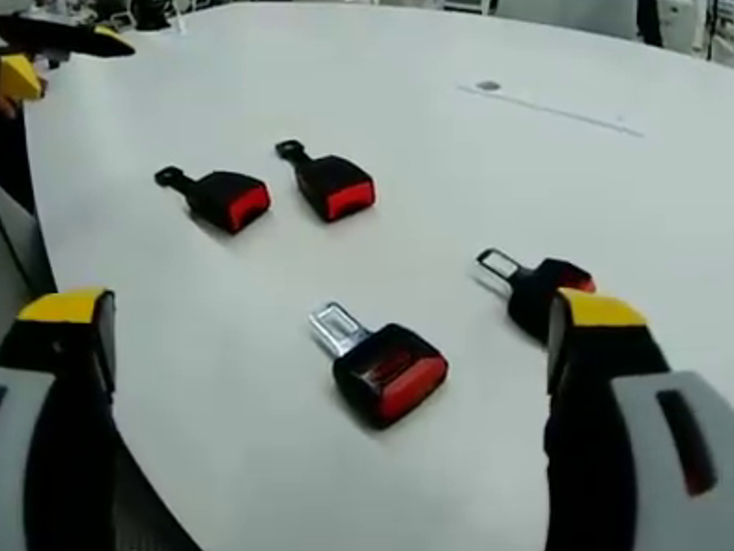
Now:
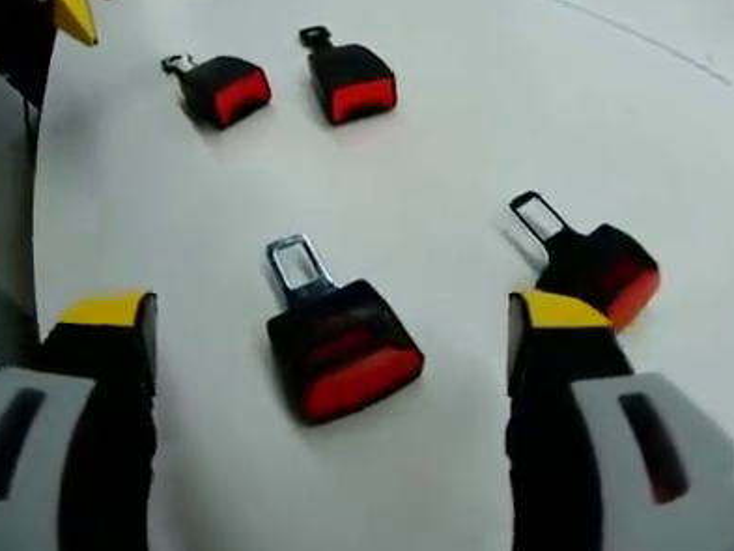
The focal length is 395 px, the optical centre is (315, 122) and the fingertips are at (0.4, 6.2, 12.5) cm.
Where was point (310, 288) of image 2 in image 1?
[352, 337]
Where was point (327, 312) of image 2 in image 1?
[374, 347]
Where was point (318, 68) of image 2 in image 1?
[307, 178]
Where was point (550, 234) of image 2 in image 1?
[509, 274]
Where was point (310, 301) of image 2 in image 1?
[358, 344]
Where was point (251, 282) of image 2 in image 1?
[300, 344]
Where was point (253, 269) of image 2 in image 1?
[299, 335]
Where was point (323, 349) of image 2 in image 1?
[378, 371]
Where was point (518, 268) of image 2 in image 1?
[492, 301]
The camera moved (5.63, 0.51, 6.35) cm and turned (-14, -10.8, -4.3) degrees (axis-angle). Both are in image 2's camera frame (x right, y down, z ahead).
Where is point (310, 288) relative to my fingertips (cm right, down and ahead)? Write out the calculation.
In image 1: (352, 337)
Lens distortion: large, but it mostly cancels out here
Without the rotation = (352, 337) rotated by (14, 10.8, 4.3) degrees = (410, 234)
Shift in x = 410 - 310 = 100 px
Pixels from centre = 410 - 315 = 95 px
Depth = (focal length * move right - pixels from centre * move ahead) / shift = (395 * 5.63 - 95 * 6.35) / 100 = (2223.85 - 603.25) / 100 = 1620.6 / 100 = 16.2 cm
Right of the camera: about -0.2 cm
Down from the camera: about 7.3 cm
Offset = (right, down, depth) - fingertips = (-0.2, 7.3, 16.2) - (0.4, 6.2, 12.5) = (-0.6, 1.1, 3.7) cm
Would closing now pinch that exact spot? no
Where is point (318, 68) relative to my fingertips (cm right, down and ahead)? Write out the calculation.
In image 1: (307, 178)
Lens distortion: small
Without the rotation = (307, 178) rotated by (14, 10.8, 4.3) degrees = (382, 83)
Shift in x = 382 - 318 = 64 px
Pixels from centre = 382 - 315 = 67 px
Depth = (focal length * move right - pixels from centre * move ahead) / shift = (395 * 5.63 - 67 * 6.35) / 64 = (2223.85 - 425.45) / 64 = 1798.4 / 64 = 28.1 cm
Right of the camera = (x - centre x) * depth / focal length = (318 - 315) * 28.1 / 395 = 0.2 cm
Down from the camera = (y - centre y) * depth / focal length = (68 - 122) * 28.1 / 395 = -3.8 cm
Offset = (right, down, depth) - fingertips = (0.2, -3.8, 28.1) - (0.4, 6.2, 12.5) = (-0.2, -10.0, 15.6) cm
Would closing now pinch that exact spot? no
